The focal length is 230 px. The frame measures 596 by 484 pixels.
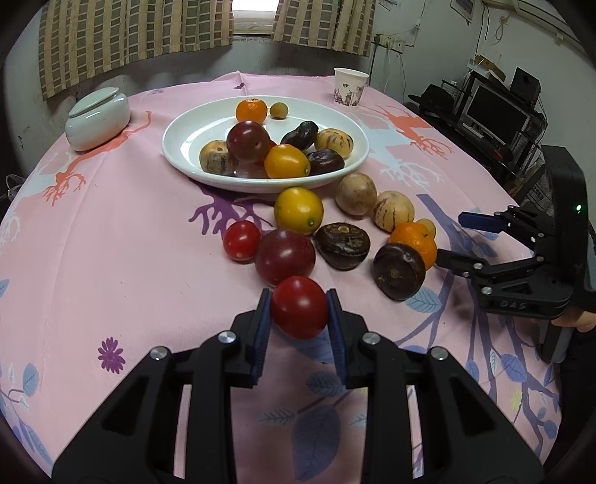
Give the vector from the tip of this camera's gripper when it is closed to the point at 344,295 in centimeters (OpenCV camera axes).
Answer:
(3.4, 0.8, 3.0)

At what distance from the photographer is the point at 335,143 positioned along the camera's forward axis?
0.771ft

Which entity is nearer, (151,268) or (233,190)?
(151,268)

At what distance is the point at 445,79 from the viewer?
1035 millimetres

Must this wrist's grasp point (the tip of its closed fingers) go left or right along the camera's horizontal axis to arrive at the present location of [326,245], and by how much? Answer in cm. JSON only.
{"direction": "right", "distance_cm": 2.1}

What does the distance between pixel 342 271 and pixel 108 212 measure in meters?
0.233

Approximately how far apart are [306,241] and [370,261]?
6.6 cm

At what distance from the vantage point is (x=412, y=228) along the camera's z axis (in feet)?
0.550

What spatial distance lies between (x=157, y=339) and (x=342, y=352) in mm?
120

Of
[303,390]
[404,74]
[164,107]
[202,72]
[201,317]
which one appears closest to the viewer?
[303,390]

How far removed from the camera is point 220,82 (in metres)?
0.460

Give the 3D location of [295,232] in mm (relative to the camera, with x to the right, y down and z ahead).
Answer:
(-1, -2, 151)

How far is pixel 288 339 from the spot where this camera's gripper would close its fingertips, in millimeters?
32

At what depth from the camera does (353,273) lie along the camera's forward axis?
0.173 m

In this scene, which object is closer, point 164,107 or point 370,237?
point 370,237

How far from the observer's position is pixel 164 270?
0.497 ft

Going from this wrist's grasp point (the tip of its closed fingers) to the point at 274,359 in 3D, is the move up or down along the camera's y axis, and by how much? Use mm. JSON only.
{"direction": "down", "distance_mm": 41}

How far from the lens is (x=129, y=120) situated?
31.1cm

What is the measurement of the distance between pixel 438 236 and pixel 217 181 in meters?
0.227

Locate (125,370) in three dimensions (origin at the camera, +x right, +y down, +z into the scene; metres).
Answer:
(-0.113, 0.088, 0.098)

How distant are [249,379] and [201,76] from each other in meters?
1.093

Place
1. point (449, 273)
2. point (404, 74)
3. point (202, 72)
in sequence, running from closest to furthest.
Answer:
1. point (449, 273)
2. point (202, 72)
3. point (404, 74)

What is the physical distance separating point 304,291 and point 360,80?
436 millimetres

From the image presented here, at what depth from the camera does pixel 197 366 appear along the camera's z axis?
0.060 m

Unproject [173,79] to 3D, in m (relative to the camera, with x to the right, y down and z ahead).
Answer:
(-0.537, -0.679, 0.709)

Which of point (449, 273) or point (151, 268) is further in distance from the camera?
point (449, 273)

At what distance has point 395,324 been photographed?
0.149 m
